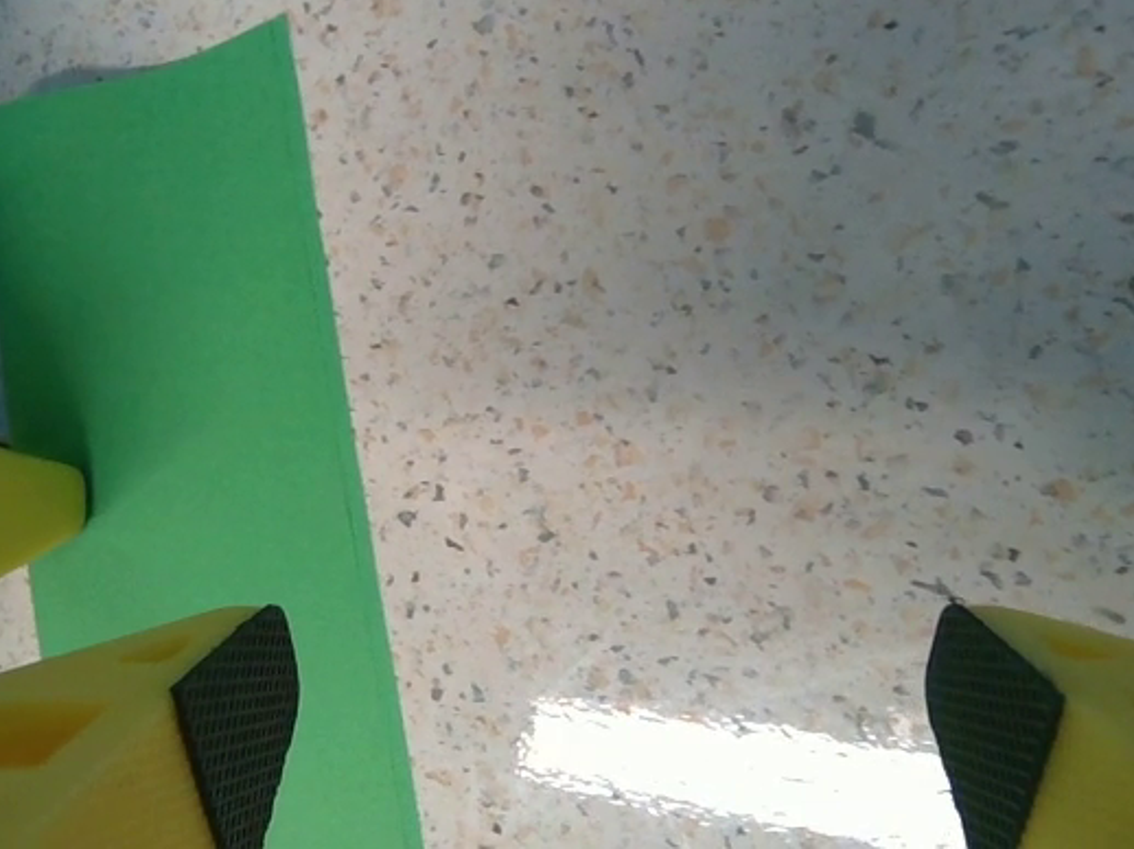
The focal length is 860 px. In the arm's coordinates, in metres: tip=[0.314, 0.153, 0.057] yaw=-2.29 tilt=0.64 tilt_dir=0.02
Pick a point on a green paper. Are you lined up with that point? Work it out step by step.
Green paper: at (165, 307)
Going straight down, the gripper lands at: (749, 546)
Offset right in the picture ≈ -0.140 m
Offset up in the picture ≈ 0.041 m
Picture right, in the arm's axes = (cos(yaw), sin(yaw)) = (cos(-2.29), sin(-2.29)) = (-0.659, -0.752)
Picture up, in the arm's axes = (-sin(yaw), cos(yaw)) = (0.752, -0.659)
Move = offset right · picture right + offset up · picture up = -0.140 · (-0.659, -0.752) + 0.041 · (0.752, -0.659) = (0.123, 0.078) m
Target = tip + move = (0.314, 0.153) + (0.123, 0.078) = (0.437, 0.231) m
Length of the move = √(0.123² + 0.078²) = 0.146 m
Lined up (within 0.02 m)? 0.146 ≥ 0.02, so no
